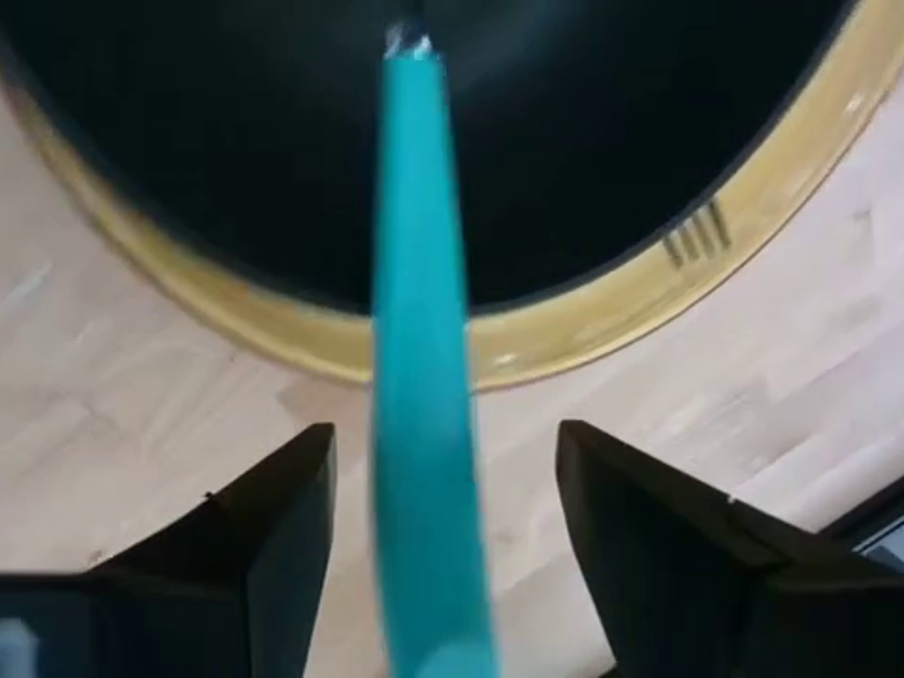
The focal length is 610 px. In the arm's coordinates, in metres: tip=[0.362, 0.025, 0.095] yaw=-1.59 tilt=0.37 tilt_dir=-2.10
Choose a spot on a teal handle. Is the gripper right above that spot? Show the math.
Teal handle: pixel (430, 492)
Going straight down, the gripper lands at: (444, 445)
Error right in the picture ≈ -0.007 m
Error up in the picture ≈ 0.001 m
Picture right, in the arm's axes = (cos(yaw), sin(yaw)) = (cos(-1.59), sin(-1.59)) = (-0.019, -1.000)
Picture up, in the arm's axes = (-sin(yaw), cos(yaw)) = (1.000, -0.019)
Move = error right · picture right + error up · picture up = -0.007 · (-0.019, -1.000) + 0.001 · (1.000, -0.019) = (0.001, 0.007) m
Goal = tip + move = (0.362, 0.025) + (0.001, 0.007) = (0.363, 0.032) m
Distance to move = √(0.001² + 0.007²) = 0.007 m
Lined up (within 0.02 m)? 0.007 < 0.02, so yes
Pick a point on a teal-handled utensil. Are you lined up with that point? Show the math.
Teal-handled utensil: pixel (422, 283)
Going straight down, the gripper lands at: (444, 445)
Error right in the picture ≈ -0.001 m
Error up in the picture ≈ 0.027 m
Picture right, in the arm's axes = (cos(yaw), sin(yaw)) = (cos(-1.59), sin(-1.59)) = (-0.019, -1.000)
Picture up, in the arm's axes = (-sin(yaw), cos(yaw)) = (1.000, -0.019)
Move = error right · picture right + error up · picture up = -0.001 · (-0.019, -1.000) + 0.027 · (1.000, -0.019) = (0.027, 0.000) m
Goal = tip + move = (0.362, 0.025) + (0.027, 0.000) = (0.389, 0.025) m
Distance to move = √(0.027² + 0.000²) = 0.027 m
Lined up (within 0.02 m)? 0.027 ≥ 0.02, so no
